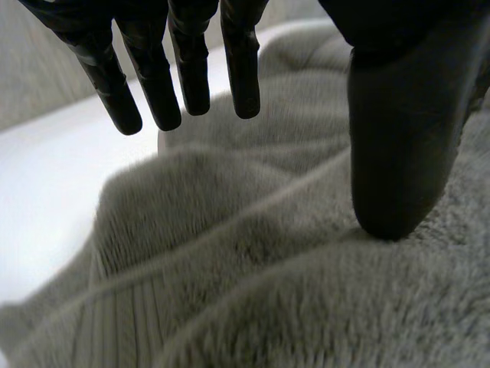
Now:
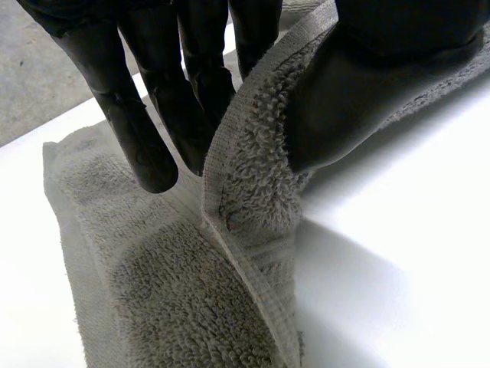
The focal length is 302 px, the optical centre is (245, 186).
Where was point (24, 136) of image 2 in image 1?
out of view
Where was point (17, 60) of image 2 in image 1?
out of view
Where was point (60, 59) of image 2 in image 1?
out of view
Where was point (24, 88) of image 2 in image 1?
out of view
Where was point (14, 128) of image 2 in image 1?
out of view
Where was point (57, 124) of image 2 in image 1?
out of view
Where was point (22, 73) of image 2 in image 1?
out of view
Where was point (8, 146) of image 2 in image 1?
out of view
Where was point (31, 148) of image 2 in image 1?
out of view
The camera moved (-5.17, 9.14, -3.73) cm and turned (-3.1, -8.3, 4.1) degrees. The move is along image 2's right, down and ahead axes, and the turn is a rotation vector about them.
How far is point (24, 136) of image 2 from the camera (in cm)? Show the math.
Match in image 1: out of view, so can't triangulate
Depth ≈ 53.8 cm
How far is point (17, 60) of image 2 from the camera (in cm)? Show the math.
Match in image 1: out of view, so can't triangulate
Depth ≈ 51.0 cm
